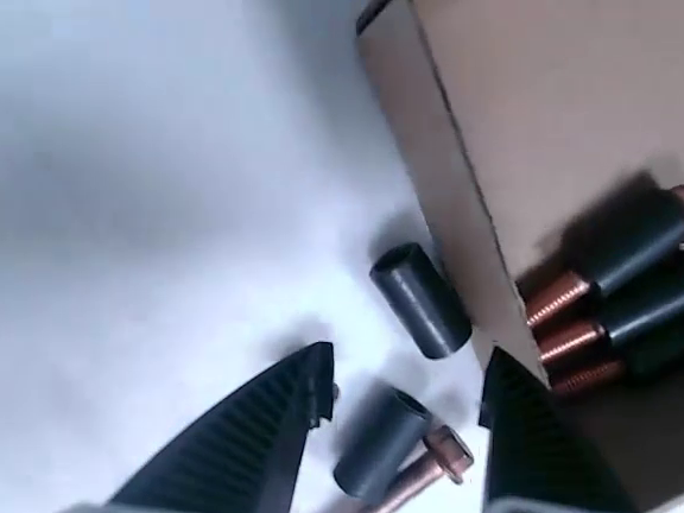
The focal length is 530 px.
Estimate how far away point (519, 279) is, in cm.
17.7
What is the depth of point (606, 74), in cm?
16.8
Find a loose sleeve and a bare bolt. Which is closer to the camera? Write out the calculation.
Loose sleeve: at (419, 296), depth ≈ 15.6 cm
Bare bolt: at (386, 505), depth ≈ 17.7 cm
Comparison: 15.6 < 17.7
Answer: loose sleeve
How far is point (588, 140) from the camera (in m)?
0.171
